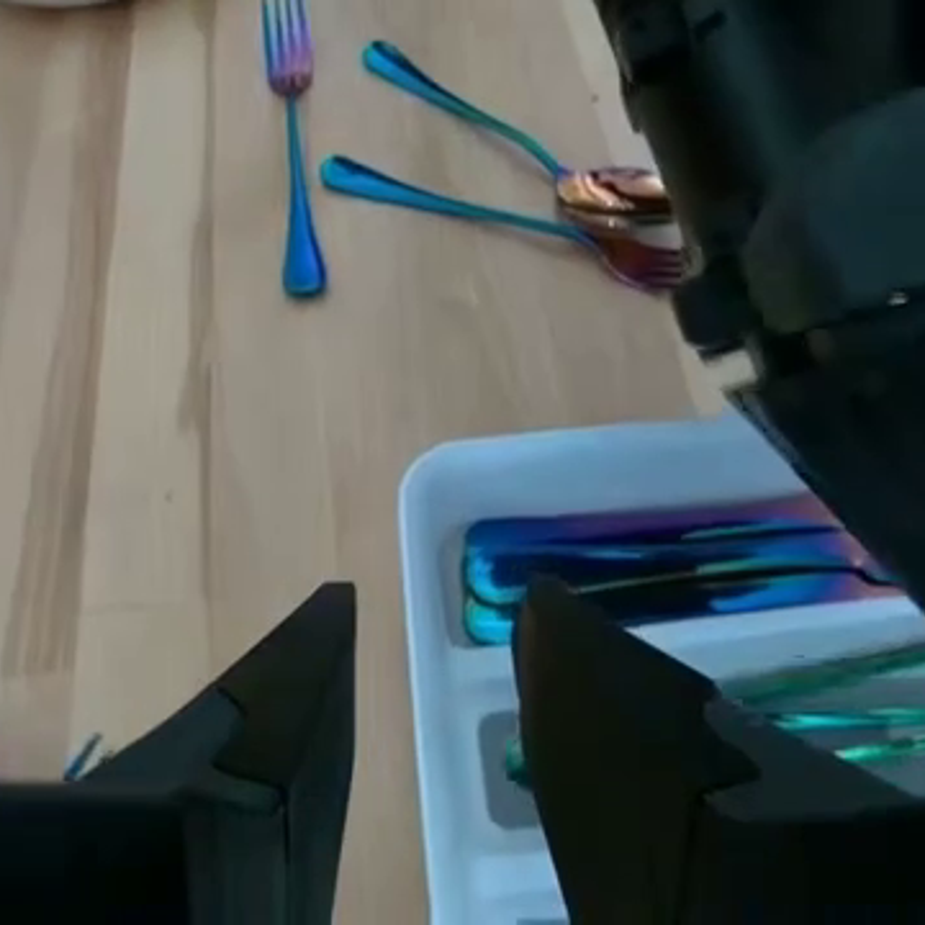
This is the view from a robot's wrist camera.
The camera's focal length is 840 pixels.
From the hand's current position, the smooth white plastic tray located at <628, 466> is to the right.
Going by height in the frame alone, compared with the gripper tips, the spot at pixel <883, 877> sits lower.
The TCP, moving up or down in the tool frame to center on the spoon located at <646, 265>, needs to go 0.5in up.
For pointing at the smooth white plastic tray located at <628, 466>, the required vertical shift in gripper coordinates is down.
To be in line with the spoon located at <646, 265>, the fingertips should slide 4.3in to the right.
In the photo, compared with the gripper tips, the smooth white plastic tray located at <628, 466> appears higher.
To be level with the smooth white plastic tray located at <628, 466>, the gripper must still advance 6.0in.
